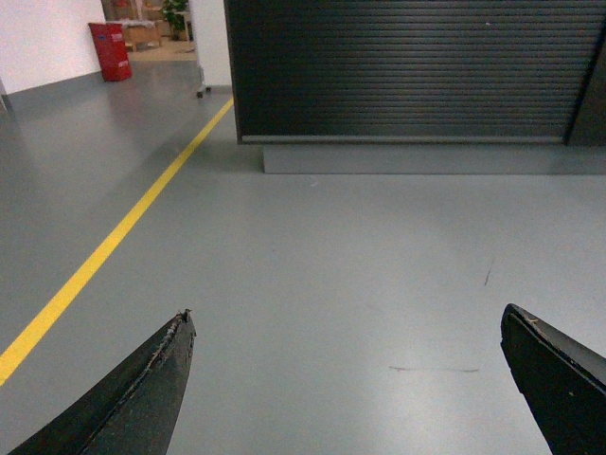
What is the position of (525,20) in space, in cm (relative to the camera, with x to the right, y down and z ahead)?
(75.1, -75.7, 133.1)

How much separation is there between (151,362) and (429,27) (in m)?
1.542

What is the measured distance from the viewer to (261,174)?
166.1 centimetres

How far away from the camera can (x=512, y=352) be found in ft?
0.312

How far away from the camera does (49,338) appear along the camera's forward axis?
85.3cm

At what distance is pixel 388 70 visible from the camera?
1.412m

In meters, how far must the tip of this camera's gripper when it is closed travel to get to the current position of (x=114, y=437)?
0.057

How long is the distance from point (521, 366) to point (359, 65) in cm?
147.4

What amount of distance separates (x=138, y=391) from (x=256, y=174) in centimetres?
162.8

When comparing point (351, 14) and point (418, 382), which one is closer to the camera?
point (418, 382)

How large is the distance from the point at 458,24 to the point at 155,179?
132.1cm

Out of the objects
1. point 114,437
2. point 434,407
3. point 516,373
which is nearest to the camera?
point 114,437

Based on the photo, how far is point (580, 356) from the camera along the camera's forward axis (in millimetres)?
76

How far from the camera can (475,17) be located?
4.349 ft

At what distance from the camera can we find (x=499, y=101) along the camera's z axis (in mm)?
1466

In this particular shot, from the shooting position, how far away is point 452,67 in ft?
4.613

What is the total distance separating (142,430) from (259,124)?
1524 mm

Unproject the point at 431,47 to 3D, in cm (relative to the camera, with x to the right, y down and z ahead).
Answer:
(43.2, -67.9, 137.3)

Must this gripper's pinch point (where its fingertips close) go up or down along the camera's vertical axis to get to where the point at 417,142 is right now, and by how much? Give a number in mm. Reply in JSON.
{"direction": "up", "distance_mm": 399}

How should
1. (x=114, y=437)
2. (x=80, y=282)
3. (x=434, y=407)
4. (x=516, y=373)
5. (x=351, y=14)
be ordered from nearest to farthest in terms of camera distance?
(x=114, y=437) < (x=516, y=373) < (x=434, y=407) < (x=80, y=282) < (x=351, y=14)

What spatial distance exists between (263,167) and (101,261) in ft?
2.777

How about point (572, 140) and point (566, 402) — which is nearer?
point (566, 402)

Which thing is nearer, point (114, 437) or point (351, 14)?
point (114, 437)

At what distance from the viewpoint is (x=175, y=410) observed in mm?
89

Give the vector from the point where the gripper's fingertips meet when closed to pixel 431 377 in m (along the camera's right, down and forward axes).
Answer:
(0.233, 0.270, 0.667)

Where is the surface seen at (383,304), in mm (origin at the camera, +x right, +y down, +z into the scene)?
(178, 177, 949)

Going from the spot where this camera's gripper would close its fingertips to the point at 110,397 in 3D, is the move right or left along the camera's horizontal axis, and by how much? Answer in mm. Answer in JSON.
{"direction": "left", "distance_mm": 46}
